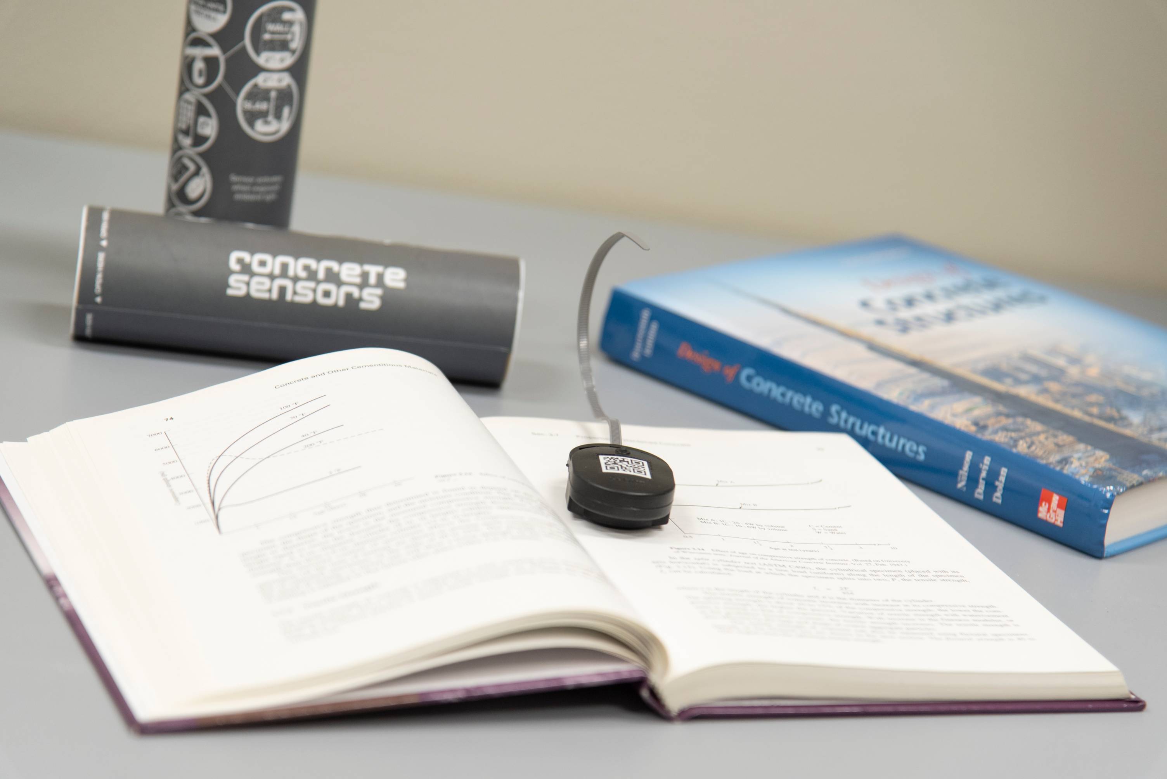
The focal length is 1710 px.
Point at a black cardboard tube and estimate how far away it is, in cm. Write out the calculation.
Pixel: (290, 293)
Endpoints: (80, 272), (517, 314)
Span in pixels = sqrt((517 - 80)^2 + (314 - 272)^2) = 439 px
Actual span ≈ 16.5 cm
Distance from the camera = focal length * actual span / span in pixels = 1710 * 16.5 / 439 = 64.3 cm
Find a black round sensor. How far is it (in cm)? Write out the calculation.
Pixel: (612, 463)
Endpoints: (600, 246), (623, 528)
Span in pixels = sqrt((623 - 600)^2 + (528 - 246)^2) = 283 px
Actual span ≈ 8.7 cm
Distance from the camera = focal length * actual span / span in pixels = 1710 * 8.7 / 283 = 52.6 cm
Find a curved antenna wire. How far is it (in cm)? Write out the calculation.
Pixel: (585, 330)
Endpoints: (608, 237), (610, 442)
Span in pixels = sqrt((610 - 608)^2 + (442 - 237)^2) = 205 px
Actual span ≈ 7.4 cm
Distance from the camera = focal length * actual span / span in pixels = 1710 * 7.4 / 205 = 61.7 cm
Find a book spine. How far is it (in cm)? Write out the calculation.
Pixel: (857, 419)
Endpoints: (605, 321), (1105, 527)
Span in pixels = sqrt((1105 - 605)^2 + (527 - 321)^2) = 541 px
Actual span ≈ 20.6 cm
Distance from the camera = focal length * actual span / span in pixels = 1710 * 20.6 / 541 = 65.1 cm
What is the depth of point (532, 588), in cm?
45.6
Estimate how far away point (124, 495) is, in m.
0.500
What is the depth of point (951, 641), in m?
0.497
